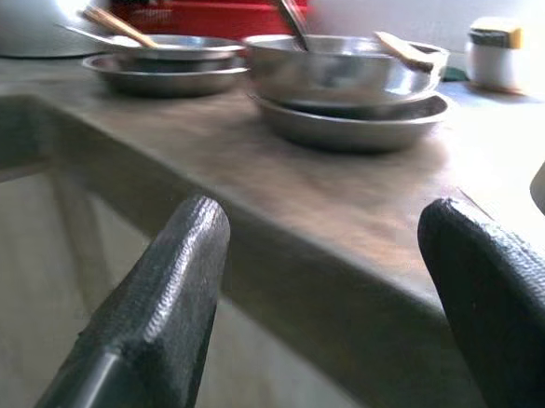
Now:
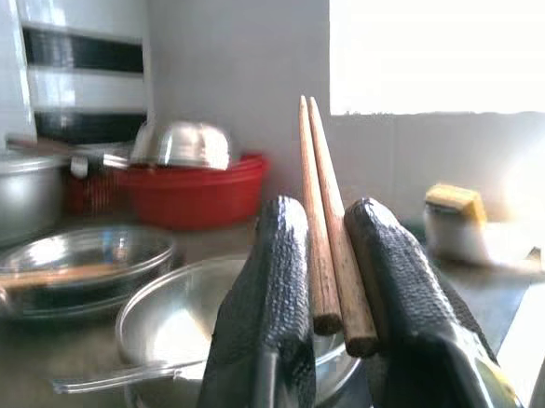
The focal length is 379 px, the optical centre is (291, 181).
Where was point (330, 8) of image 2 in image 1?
out of view
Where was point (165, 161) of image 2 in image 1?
out of view
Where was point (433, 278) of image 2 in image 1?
on the gripper
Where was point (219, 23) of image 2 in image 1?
out of view
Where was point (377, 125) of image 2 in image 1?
out of view
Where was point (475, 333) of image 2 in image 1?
on the gripper
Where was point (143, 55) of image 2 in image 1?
out of view
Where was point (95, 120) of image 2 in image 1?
out of view
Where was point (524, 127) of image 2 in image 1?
out of view
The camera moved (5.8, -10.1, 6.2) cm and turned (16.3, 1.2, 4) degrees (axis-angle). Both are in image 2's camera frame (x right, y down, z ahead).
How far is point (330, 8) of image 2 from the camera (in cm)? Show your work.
Match in image 1: out of view, so can't triangulate
Depth by eye ≈ 72.6 cm
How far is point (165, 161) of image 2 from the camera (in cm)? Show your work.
Match in image 1: out of view, so can't triangulate
Depth by eye ≈ 63.2 cm
